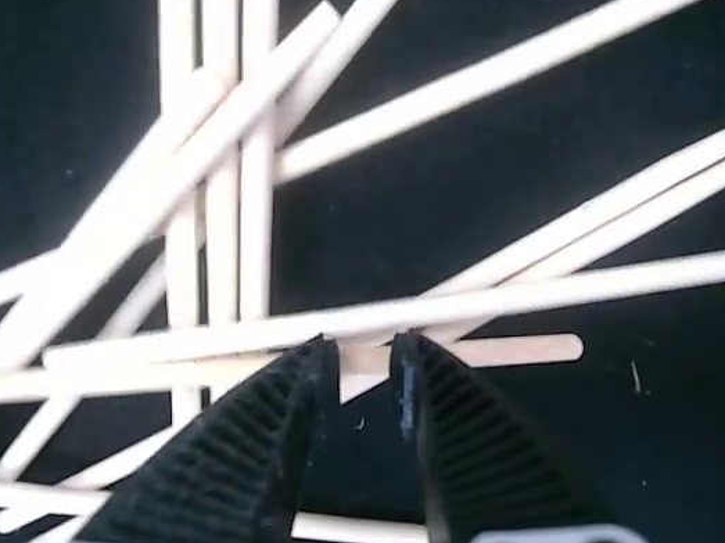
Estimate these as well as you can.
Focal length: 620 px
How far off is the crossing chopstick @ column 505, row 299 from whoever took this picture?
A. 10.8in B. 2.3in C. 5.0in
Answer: C. 5.0in
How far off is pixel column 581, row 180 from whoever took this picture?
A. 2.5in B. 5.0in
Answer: B. 5.0in
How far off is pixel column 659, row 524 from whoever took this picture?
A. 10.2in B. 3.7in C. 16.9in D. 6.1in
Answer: D. 6.1in
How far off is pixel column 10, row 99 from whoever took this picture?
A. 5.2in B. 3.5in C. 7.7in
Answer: A. 5.2in
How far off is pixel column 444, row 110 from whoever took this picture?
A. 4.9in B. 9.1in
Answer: A. 4.9in
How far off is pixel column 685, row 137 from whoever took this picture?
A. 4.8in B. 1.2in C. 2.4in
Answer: A. 4.8in
